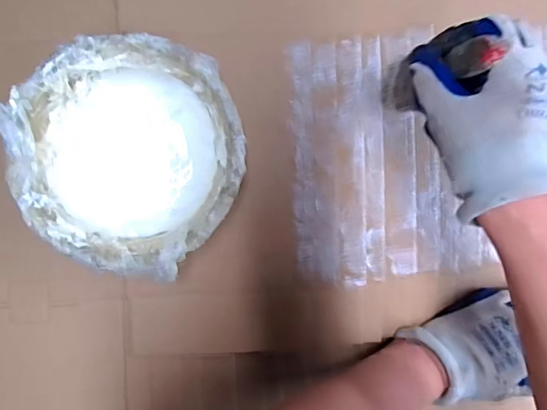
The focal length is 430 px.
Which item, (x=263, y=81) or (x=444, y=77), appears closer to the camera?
(x=444, y=77)

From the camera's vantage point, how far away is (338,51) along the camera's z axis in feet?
1.45

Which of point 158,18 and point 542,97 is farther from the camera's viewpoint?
point 158,18

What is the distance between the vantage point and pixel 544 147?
300 millimetres

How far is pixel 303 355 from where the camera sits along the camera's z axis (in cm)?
45.9

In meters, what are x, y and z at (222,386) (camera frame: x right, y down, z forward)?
(-0.054, 0.185, 0.440)

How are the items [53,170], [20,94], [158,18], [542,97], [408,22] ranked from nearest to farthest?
[542,97] < [20,94] < [53,170] < [158,18] < [408,22]

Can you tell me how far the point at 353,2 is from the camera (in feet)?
1.49

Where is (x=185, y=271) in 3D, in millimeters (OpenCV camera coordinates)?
(-90, 67, 426)

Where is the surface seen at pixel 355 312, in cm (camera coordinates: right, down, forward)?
(7.9, 10.9, 45.6)

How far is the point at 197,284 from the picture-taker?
432 millimetres

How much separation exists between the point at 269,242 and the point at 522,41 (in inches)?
9.95

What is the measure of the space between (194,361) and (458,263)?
295mm

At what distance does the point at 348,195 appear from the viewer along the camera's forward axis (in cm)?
44.7

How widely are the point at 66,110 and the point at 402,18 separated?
34.8 centimetres

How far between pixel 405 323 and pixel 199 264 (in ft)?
0.73

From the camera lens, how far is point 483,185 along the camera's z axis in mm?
299

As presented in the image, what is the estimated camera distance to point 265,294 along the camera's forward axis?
44.1 cm

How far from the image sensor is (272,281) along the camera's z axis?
438mm

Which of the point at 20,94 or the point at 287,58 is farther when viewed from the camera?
the point at 287,58

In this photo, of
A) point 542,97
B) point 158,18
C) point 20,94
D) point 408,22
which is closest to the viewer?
point 542,97

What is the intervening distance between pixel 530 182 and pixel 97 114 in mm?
342

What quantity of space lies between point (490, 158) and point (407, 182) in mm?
169
